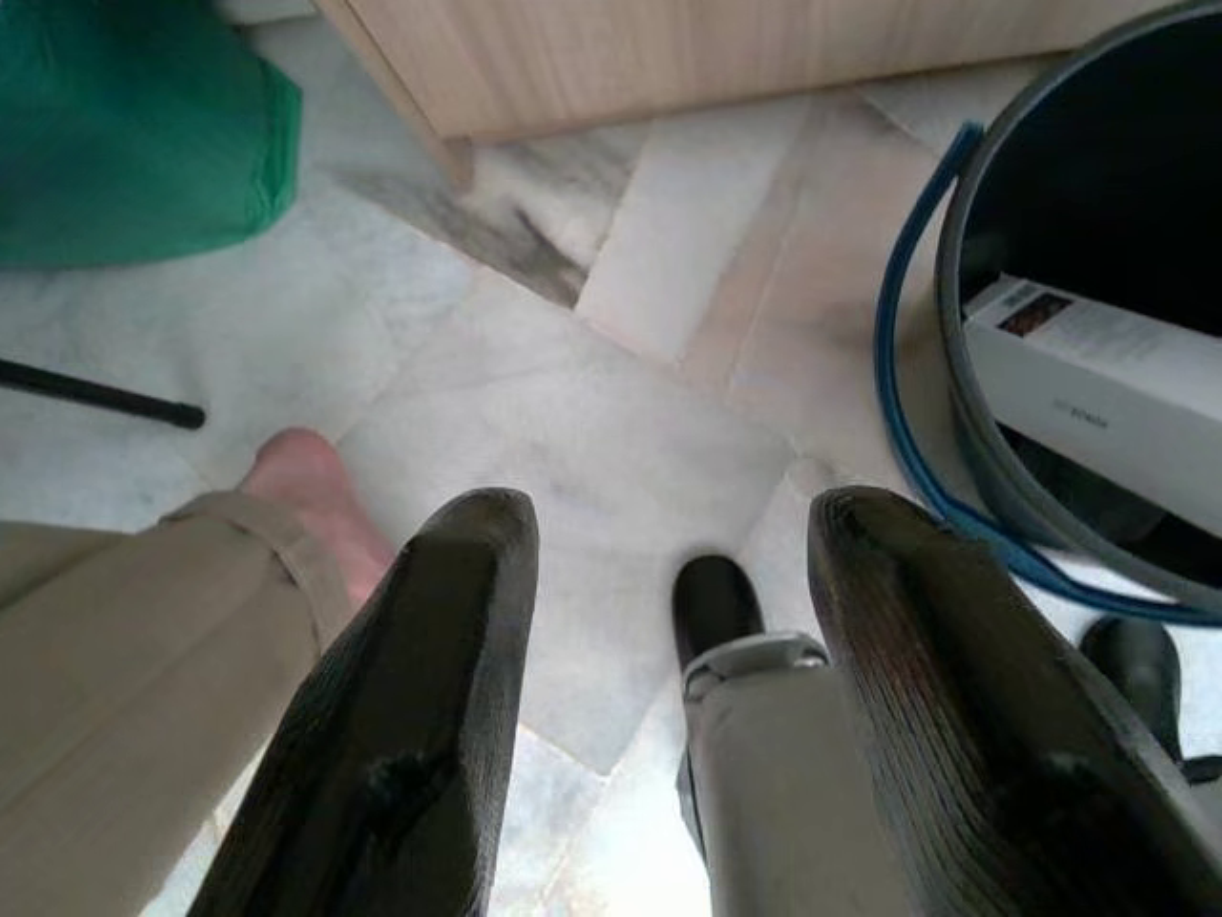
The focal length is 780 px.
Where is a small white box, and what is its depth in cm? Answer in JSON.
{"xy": [1110, 386], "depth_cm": 49.2}
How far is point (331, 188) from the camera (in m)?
0.732
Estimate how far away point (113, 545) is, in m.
0.393
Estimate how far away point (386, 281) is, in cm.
71.2
